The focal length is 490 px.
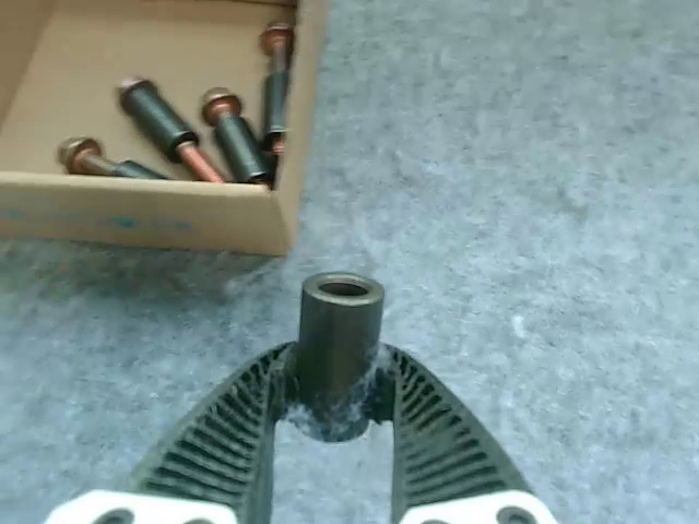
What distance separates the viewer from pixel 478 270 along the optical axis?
208 mm

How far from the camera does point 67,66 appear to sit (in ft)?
0.83

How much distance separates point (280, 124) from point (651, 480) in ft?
0.66

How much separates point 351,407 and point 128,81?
19.0cm

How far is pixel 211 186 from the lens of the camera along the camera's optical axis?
0.17m

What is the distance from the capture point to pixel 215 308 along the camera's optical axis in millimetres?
203

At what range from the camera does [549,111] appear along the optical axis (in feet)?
0.78

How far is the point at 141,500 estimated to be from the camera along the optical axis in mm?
73

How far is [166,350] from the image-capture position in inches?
7.74

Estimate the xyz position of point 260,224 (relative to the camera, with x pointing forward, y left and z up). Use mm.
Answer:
(184, 38, 14)

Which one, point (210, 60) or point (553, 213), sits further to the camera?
point (210, 60)

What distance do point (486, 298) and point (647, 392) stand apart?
2.69 inches

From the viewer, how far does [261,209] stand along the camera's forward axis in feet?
0.57

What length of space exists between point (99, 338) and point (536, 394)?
0.17m

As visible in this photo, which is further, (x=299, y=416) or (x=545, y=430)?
(x=545, y=430)

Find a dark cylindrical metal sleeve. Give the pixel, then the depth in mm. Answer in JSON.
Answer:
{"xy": [341, 329], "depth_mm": 106}

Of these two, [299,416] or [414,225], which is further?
[414,225]

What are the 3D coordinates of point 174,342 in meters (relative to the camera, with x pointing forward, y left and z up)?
(0.198, 0.075, -0.032)
